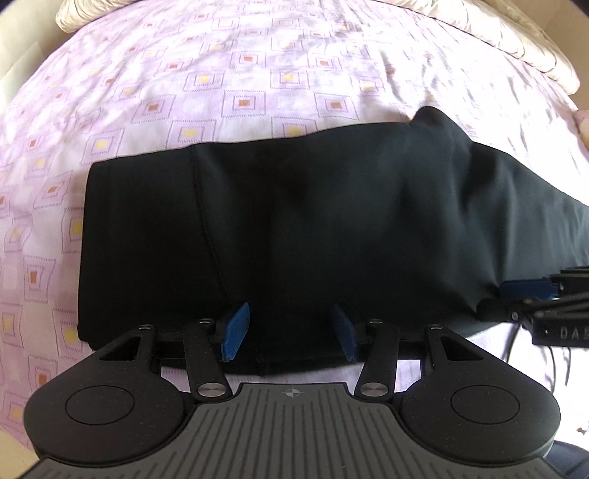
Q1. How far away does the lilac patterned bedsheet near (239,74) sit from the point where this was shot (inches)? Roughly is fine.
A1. about 10 inches

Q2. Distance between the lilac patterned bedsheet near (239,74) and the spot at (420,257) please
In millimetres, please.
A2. about 247 millimetres

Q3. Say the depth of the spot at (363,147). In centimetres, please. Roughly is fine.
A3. about 20 centimetres

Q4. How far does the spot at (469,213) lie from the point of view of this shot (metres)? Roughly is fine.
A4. about 0.20 metres

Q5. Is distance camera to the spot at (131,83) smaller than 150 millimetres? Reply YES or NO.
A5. NO

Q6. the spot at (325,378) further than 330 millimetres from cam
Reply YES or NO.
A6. NO

